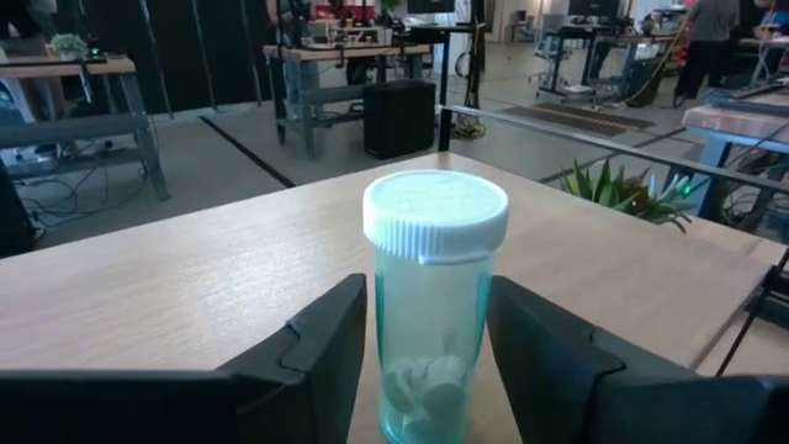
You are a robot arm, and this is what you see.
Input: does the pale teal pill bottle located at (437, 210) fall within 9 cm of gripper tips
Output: yes
